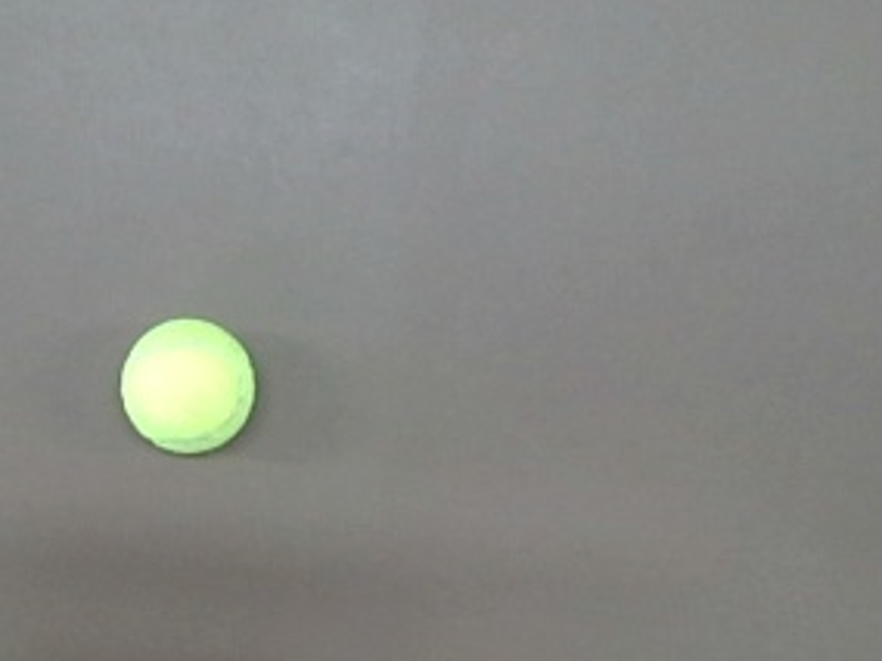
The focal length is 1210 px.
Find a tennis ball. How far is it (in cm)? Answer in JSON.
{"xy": [187, 377], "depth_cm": 57.6}
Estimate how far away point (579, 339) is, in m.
0.623
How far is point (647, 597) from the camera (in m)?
0.638
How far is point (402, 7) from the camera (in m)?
0.605
